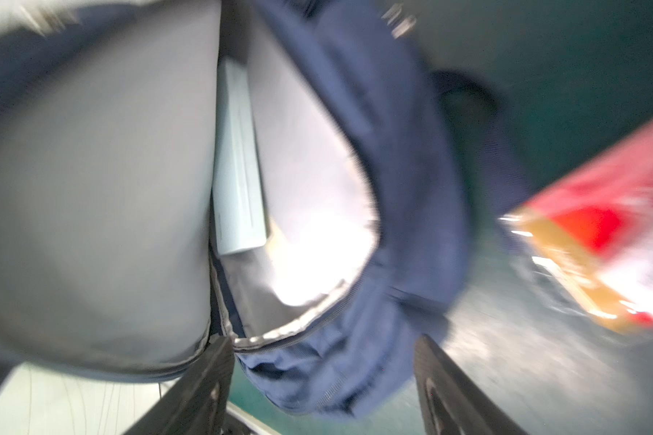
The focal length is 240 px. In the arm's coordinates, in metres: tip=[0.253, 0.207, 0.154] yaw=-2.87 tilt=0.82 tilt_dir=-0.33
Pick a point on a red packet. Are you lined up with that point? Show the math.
Red packet: pixel (587, 224)
Spot straight below the gripper: (432, 269)
Offset right in the image ≈ 0.087 m
Offset up in the image ≈ 0.041 m
Image right, in the arm's axes = (cos(yaw), sin(yaw)) = (cos(-2.87), sin(-2.87)) = (-0.963, -0.268)
Image up, in the arm's axes = (-sin(yaw), cos(yaw)) = (0.268, -0.963)
Move = offset right × image right + offset up × image up = 0.087 × (-0.963, -0.268) + 0.041 × (0.268, -0.963) = (-0.073, -0.063) m
Target = tip + move = (0.253, 0.207) + (-0.073, -0.063) = (0.180, 0.144) m
Length of the move = √((-0.073)² + (-0.063)²) = 0.096 m
Lined up (within 0.02 m)? 0.096 ≥ 0.02, so no
